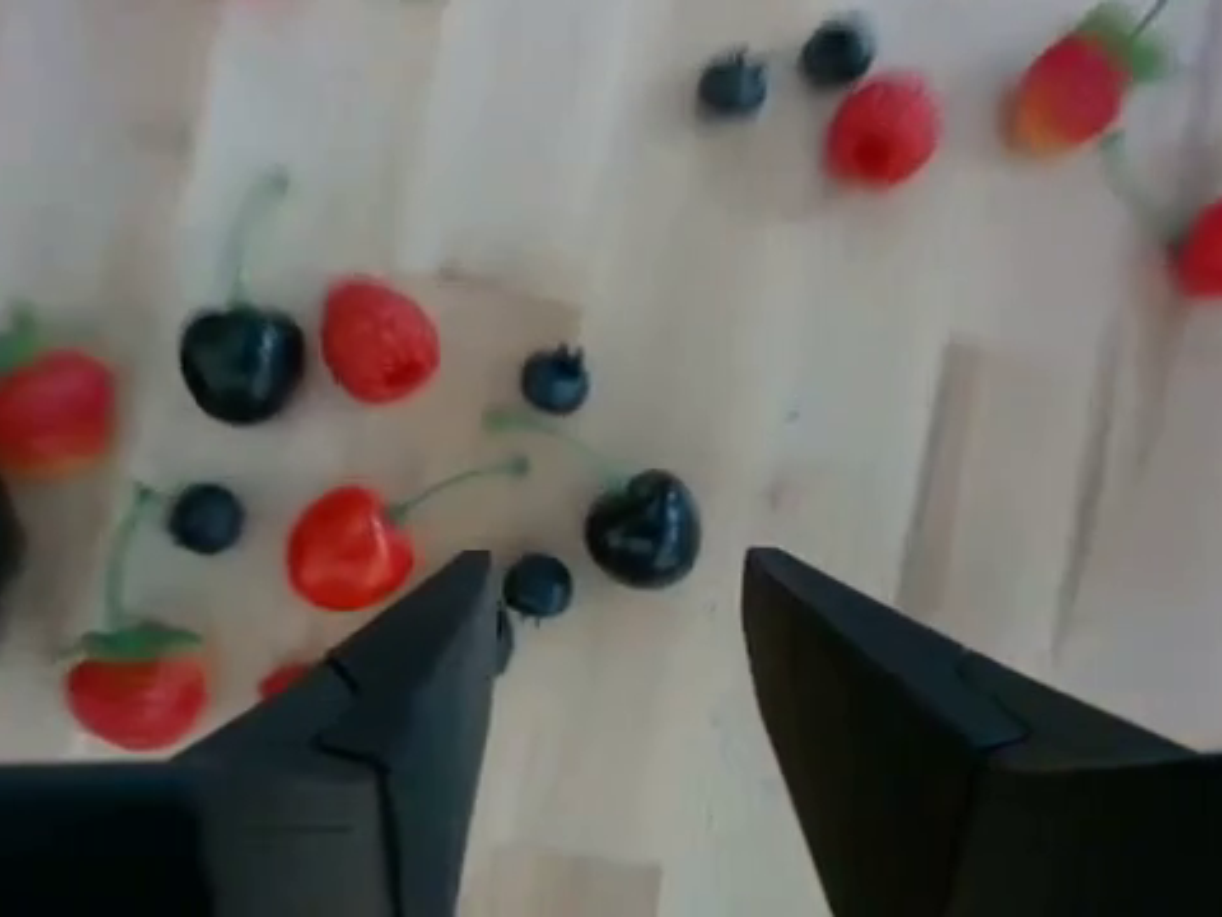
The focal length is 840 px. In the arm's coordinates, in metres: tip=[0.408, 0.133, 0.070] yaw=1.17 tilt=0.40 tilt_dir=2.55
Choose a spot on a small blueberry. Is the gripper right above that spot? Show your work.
Small blueberry: pixel (540, 587)
Spot straight below the gripper: (579, 550)
Offset right in the image ~ -0.009 m
Offset up in the image ~ -0.007 m
Image right, in the arm's axes = (cos(yaw), sin(yaw)) = (cos(1.17), sin(1.17)) = (0.390, 0.921)
Image up, in the arm's axes = (-sin(yaw), cos(yaw)) = (-0.921, 0.390)
Move = offset right * image right + offset up * image up = -0.009 * (0.390, 0.921) + (-0.007) * (-0.921, 0.390) = (0.003, -0.011) m
Target = tip + move = (0.408, 0.133) + (0.003, -0.011) = (0.411, 0.122) m
Distance to move = sqrt(0.003**2 + (-0.011)**2) = 0.011 m
Lined up (within 0.02 m)? 0.011 < 0.02, so yes
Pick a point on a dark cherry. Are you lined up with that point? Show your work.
Dark cherry: pixel (642, 526)
Spot straight below the gripper: (579, 550)
Offset right in the image ~ 0.013 m
Offset up in the image ~ 0.006 m
Image right, in the arm's axes = (cos(yaw), sin(yaw)) = (cos(1.17), sin(1.17)) = (0.390, 0.921)
Image up, in the arm's axes = (-sin(yaw), cos(yaw)) = (-0.921, 0.390)
Move = offset right * image right + offset up * image up = 0.013 * (0.390, 0.921) + 0.006 * (-0.921, 0.390) = (0.000, 0.014) m
Target = tip + move = (0.408, 0.133) + (0.000, 0.014) = (0.408, 0.147) m
Distance to move = sqrt(0.000**2 + 0.014**2) = 0.014 m
Lined up (within 0.02 m)? 0.014 < 0.02, so yes
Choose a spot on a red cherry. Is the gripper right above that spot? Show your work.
Red cherry: pixel (347, 546)
Spot straight below the gripper: (579, 550)
Offset right in the image ~ -0.048 m
Offset up in the image ~ 0.003 m
Image right, in the arm's axes = (cos(yaw), sin(yaw)) = (cos(1.17), sin(1.17)) = (0.390, 0.921)
Image up, in the arm's axes = (-sin(yaw), cos(yaw)) = (-0.921, 0.390)
Move = offset right * image right + offset up * image up = -0.048 * (0.390, 0.921) + 0.003 * (-0.921, 0.390) = (-0.021, -0.043) m
Target = tip + move = (0.408, 0.133) + (-0.021, -0.043) = (0.387, 0.090) m
Distance to move = sqrt((-0.021)**2 + (-0.043)**2) = 0.048 m
Lined up (within 0.02 m)? 0.048 >= 0.02, so no
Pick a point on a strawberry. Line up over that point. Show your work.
Strawberry: pixel (375, 342)
Spot straight below the gripper: (579, 550)
Offset right in the image ~ -0.043 m
Offset up in the image ~ 0.044 m
Image right, in the arm's axes = (cos(yaw), sin(yaw)) = (cos(1.17), sin(1.17)) = (0.390, 0.921)
Image up, in the arm's axes = (-sin(yaw), cos(yaw)) = (-0.921, 0.390)
Move = offset right * image right + offset up * image up = -0.043 * (0.390, 0.921) + 0.044 * (-0.921, 0.390) = (-0.057, -0.022) m
Target = tip + move = (0.408, 0.133) + (-0.057, -0.022) = (0.351, 0.111) m
Distance to move = sqrt((-0.057)**2 + (-0.022)**2) = 0.061 m
Lined up before moving (within 0.02 m)? 0.061 >= 0.02, so no
